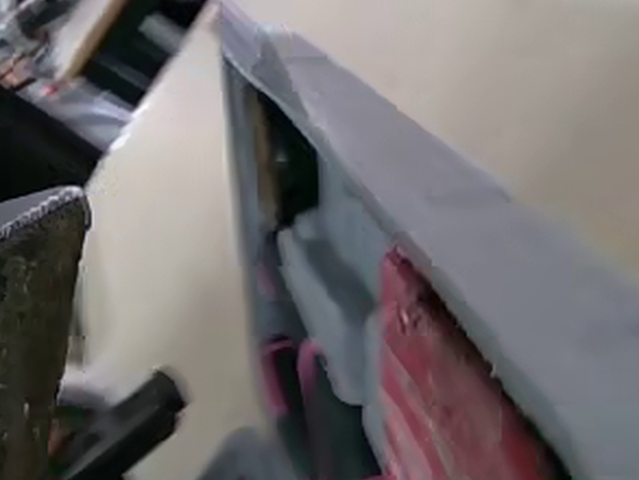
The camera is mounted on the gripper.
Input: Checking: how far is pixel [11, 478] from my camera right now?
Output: Its depth is about 7.6 centimeters.
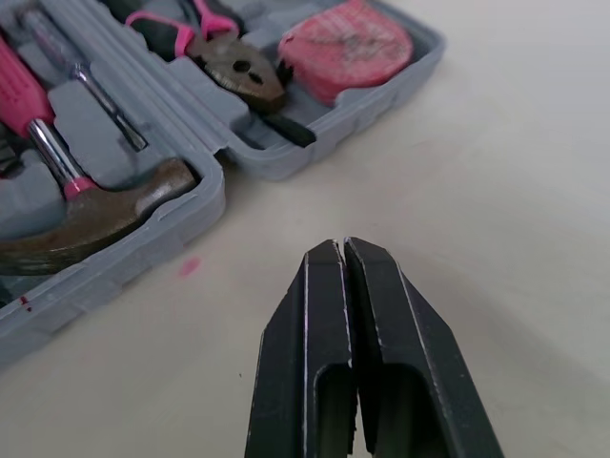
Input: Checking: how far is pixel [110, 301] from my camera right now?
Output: Its depth is about 14.1 centimeters.
